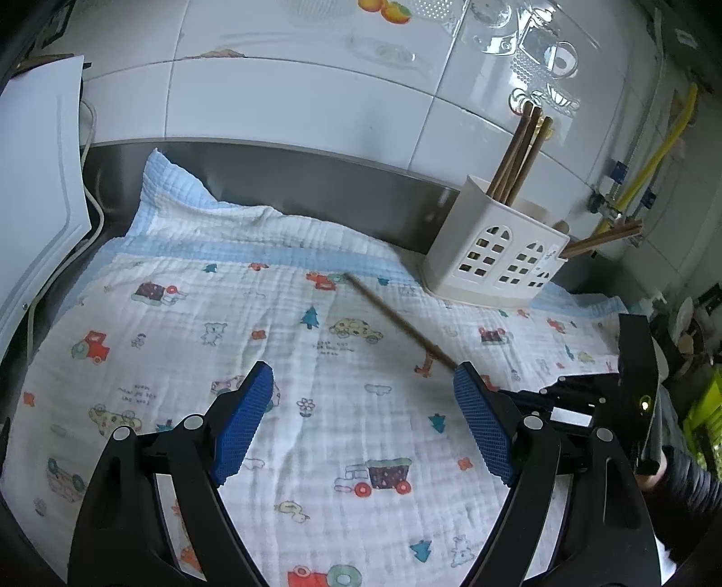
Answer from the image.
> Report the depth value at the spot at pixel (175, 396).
about 6.2 inches
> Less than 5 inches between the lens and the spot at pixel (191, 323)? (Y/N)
N
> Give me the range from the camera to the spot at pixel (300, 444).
about 6.6 inches
